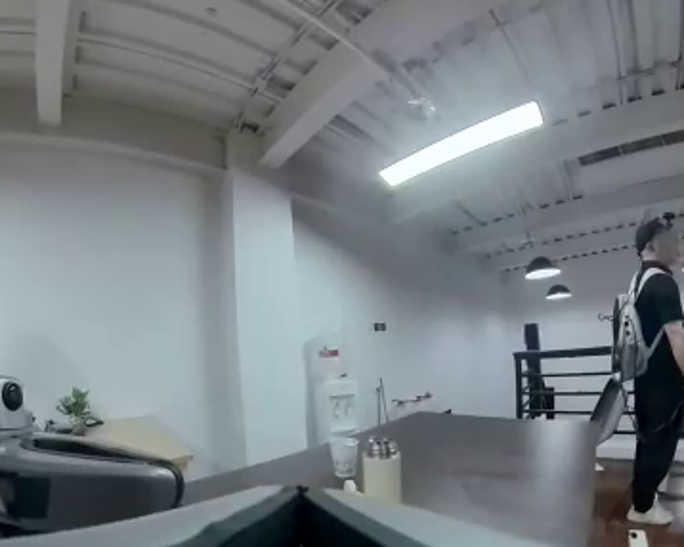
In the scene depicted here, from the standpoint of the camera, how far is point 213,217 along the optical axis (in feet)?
6.865

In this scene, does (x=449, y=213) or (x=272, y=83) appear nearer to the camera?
(x=272, y=83)

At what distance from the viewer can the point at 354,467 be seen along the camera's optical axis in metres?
0.619

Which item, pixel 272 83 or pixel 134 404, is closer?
pixel 134 404

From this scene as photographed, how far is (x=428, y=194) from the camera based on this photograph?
3303 millimetres

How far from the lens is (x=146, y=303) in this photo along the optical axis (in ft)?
5.215

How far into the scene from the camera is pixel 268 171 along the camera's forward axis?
7.526 ft

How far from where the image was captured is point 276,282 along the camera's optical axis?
81.02 inches

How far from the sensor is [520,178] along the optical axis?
10.889 feet

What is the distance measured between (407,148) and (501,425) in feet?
8.290

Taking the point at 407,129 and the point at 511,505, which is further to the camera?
the point at 407,129

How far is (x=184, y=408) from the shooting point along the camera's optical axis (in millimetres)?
1552

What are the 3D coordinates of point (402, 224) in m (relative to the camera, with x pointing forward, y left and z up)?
(3.901, -0.784, 0.645)

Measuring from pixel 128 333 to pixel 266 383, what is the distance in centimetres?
95.5

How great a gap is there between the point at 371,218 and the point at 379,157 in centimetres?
70.6

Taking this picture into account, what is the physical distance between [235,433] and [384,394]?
177.9cm

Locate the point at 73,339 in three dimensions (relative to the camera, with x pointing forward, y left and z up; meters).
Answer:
(1.223, 1.536, -0.289)

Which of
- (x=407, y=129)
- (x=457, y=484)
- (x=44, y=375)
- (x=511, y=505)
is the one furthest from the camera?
(x=407, y=129)

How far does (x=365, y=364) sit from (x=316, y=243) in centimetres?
129.6

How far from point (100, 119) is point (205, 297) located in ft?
4.904

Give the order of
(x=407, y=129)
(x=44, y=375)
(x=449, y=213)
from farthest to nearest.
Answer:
(x=449, y=213) → (x=407, y=129) → (x=44, y=375)

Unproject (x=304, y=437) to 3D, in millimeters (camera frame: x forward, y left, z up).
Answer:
(1865, 253, -1182)

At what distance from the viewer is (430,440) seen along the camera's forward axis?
0.879 metres
